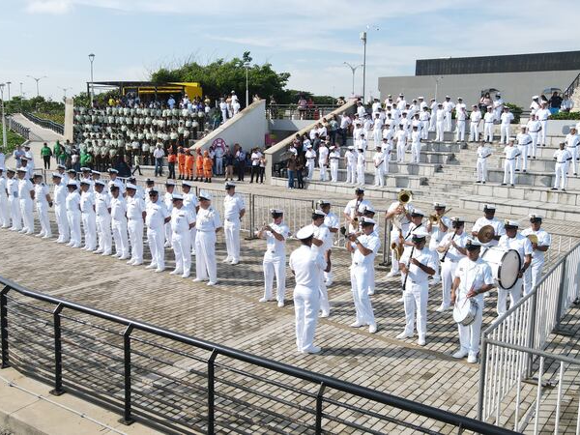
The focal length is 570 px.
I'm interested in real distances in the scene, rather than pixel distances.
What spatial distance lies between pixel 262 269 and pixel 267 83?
39.9m

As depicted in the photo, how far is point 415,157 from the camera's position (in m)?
24.9

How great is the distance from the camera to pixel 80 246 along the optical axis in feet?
48.3

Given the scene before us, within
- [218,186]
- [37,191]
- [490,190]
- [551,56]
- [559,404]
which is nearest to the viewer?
[559,404]

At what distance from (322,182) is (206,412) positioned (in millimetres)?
20670

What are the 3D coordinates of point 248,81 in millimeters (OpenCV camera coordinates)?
(-3468, -11483, 48419)

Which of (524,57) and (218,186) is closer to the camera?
(218,186)

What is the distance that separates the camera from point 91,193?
14.3 m

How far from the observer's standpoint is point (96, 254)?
45.7ft

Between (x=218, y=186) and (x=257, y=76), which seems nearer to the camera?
(x=218, y=186)

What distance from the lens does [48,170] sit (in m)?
30.9

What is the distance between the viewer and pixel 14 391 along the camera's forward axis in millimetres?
6263

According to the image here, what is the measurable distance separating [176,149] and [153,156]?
66.1 inches

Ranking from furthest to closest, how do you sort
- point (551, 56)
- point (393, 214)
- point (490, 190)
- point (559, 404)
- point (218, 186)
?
1. point (551, 56)
2. point (218, 186)
3. point (490, 190)
4. point (393, 214)
5. point (559, 404)

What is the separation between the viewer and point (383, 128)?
89.3 feet

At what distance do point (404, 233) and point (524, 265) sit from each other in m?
3.09

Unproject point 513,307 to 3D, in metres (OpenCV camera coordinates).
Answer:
(2.40, 0.97, 6.12)

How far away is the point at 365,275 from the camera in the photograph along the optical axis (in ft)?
27.8

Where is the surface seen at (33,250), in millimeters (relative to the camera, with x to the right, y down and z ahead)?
(-6372, 828, 14288)

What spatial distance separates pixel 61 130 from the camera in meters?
48.2

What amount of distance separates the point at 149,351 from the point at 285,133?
2828 centimetres

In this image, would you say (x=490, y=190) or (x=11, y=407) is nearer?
(x=11, y=407)

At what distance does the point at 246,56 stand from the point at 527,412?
52.3 meters
